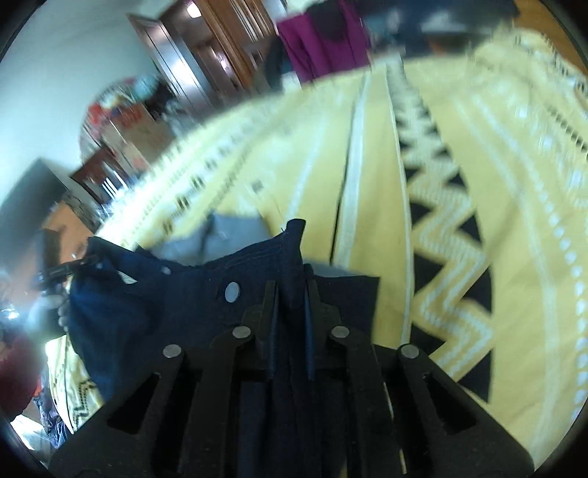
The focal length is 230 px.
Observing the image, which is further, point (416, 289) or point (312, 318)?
point (416, 289)

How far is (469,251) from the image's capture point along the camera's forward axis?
0.563 ft

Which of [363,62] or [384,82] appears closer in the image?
[384,82]

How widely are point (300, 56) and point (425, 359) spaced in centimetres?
150.8

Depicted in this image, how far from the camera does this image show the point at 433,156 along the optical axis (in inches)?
10.75

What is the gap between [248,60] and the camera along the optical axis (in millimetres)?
1561

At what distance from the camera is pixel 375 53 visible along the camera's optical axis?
0.892m

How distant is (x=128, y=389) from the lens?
45mm

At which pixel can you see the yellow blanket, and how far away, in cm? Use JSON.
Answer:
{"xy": [459, 166], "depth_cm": 23.7}

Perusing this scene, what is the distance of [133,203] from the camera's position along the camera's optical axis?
80.2 centimetres

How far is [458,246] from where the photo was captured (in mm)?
181

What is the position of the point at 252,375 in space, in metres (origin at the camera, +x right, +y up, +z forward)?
(-0.013, -0.048, 0.066)

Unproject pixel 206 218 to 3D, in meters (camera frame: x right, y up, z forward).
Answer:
(-0.163, 0.032, 0.415)

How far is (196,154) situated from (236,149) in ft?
1.007

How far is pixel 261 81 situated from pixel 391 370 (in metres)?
1.926

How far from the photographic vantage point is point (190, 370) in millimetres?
63

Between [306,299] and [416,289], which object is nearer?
[306,299]

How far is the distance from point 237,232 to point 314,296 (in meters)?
0.263
